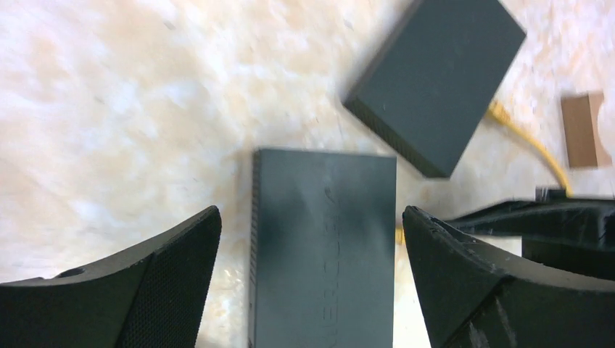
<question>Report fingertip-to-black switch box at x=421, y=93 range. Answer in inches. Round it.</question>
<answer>6 in</answer>
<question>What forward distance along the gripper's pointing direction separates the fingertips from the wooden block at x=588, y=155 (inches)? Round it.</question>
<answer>5 in</answer>
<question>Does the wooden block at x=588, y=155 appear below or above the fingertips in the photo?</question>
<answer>above</answer>
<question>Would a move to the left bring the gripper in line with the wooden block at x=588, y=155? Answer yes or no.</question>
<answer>no</answer>
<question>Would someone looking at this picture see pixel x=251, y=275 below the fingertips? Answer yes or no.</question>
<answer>yes</answer>
